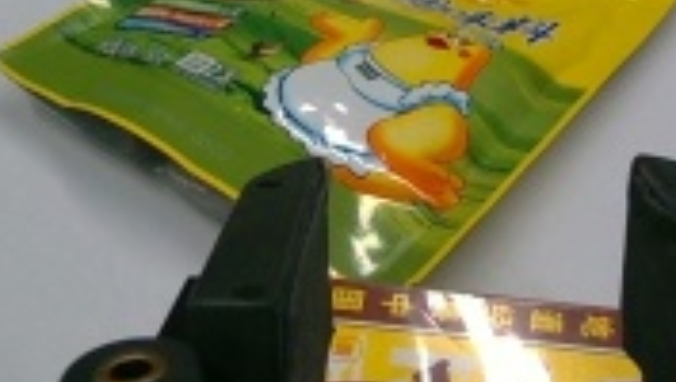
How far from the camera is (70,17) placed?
26.4cm

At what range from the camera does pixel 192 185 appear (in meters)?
0.236

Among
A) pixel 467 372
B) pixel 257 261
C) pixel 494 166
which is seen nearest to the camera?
pixel 257 261

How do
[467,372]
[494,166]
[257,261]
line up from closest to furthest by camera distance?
[257,261], [467,372], [494,166]

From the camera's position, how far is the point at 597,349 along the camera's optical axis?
0.172 metres

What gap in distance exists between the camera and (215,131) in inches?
8.48

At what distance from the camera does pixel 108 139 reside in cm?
24.8

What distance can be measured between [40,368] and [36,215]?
0.048m

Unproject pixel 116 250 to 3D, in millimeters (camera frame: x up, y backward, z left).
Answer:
(-15, -222, 57)

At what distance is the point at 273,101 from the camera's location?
8.72 inches

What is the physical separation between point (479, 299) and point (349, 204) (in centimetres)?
4.2

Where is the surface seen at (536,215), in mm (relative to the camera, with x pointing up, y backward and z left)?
(-7, -228, -56)

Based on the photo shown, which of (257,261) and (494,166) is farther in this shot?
(494,166)

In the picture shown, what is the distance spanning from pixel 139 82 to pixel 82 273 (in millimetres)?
53

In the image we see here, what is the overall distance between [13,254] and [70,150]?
0.038m

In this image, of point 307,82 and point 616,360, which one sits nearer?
point 616,360

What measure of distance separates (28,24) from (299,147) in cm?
12.7

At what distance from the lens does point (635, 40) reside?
0.862ft

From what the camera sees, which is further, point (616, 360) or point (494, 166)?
point (494, 166)

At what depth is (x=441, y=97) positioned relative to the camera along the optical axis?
229 mm

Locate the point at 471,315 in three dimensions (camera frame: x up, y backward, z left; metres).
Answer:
(-0.027, -0.179, -0.029)

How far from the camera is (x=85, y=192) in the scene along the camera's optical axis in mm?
235
